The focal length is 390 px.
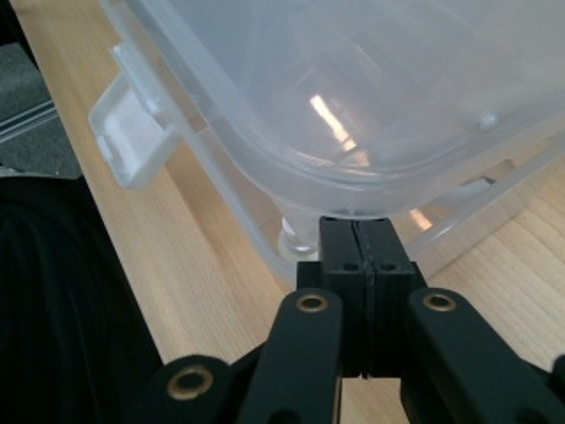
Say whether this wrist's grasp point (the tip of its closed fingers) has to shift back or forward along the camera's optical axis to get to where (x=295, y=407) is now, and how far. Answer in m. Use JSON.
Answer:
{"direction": "back", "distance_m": 0.064}

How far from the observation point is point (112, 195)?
0.300 metres

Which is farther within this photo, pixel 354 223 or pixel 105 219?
pixel 105 219

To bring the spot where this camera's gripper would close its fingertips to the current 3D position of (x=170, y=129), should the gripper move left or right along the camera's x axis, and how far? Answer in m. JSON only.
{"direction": "left", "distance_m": 0.076}

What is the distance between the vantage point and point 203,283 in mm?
253

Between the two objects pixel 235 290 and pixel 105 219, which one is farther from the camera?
pixel 105 219

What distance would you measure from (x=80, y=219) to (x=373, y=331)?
32.9 centimetres

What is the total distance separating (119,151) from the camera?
23.4 cm

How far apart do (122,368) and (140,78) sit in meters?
0.191

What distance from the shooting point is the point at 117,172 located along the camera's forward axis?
0.222 m

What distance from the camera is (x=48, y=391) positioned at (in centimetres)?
24.0

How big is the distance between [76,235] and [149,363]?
0.122 m

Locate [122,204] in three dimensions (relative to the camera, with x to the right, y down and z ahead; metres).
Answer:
(-0.117, -0.006, 0.294)

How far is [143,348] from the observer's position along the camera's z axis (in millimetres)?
286

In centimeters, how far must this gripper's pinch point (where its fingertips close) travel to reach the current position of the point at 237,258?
15.6

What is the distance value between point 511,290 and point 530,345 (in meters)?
0.032

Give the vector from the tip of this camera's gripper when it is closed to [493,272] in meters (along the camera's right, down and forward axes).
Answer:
(0.109, 0.031, 0.112)

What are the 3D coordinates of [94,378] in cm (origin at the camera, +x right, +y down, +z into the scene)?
(-12.0, 10.7, 25.7)

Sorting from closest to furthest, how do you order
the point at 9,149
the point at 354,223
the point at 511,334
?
the point at 354,223 → the point at 511,334 → the point at 9,149

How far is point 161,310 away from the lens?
25.0 centimetres

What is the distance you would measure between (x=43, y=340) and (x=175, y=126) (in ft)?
0.546

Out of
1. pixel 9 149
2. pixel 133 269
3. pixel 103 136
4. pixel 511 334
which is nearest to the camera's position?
pixel 511 334

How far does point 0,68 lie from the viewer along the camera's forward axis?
58.05 inches

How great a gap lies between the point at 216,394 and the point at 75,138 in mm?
336

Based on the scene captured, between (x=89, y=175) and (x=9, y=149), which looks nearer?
(x=89, y=175)

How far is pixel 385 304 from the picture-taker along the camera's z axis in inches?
3.00

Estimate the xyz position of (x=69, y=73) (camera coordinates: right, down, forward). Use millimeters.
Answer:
(-197, -129, 376)
